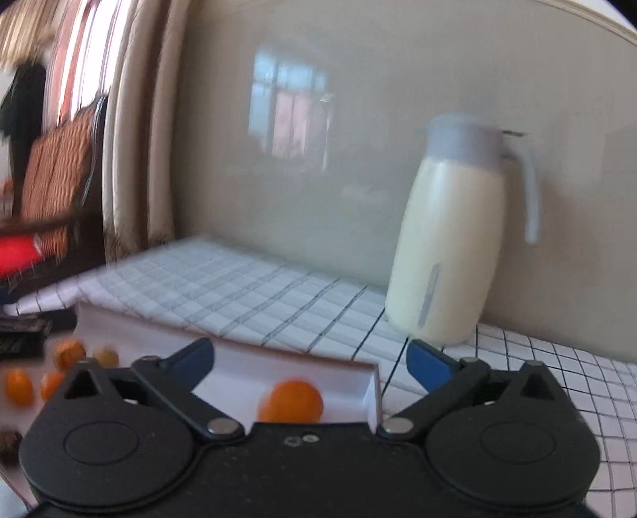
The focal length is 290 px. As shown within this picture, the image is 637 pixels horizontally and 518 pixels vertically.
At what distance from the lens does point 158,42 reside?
1.483ft

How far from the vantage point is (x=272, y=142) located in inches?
19.82

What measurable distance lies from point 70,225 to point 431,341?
818 mm

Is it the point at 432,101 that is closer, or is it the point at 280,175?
the point at 432,101

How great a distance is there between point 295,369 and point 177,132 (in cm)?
63.9

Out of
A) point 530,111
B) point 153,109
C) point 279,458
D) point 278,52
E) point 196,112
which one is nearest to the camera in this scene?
point 279,458

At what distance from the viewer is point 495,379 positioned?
0.251 ft

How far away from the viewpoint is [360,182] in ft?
1.474

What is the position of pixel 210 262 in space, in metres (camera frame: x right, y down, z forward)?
(-0.183, -0.016, 0.515)

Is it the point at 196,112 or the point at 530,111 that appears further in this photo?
the point at 196,112

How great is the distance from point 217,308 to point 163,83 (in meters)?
0.508

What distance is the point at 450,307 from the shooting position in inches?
12.43

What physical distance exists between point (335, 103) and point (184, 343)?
0.413m

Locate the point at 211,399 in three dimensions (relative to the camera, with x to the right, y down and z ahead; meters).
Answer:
(-0.087, 0.112, 0.231)

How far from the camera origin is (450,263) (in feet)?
0.989

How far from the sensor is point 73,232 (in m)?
0.617

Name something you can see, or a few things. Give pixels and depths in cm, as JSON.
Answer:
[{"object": "big orange", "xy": [291, 401], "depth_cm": 20.6}, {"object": "shallow white box", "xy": [303, 365], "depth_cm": 24.4}, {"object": "cream jug", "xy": [449, 239], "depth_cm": 29.7}]

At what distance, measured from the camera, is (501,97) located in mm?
304
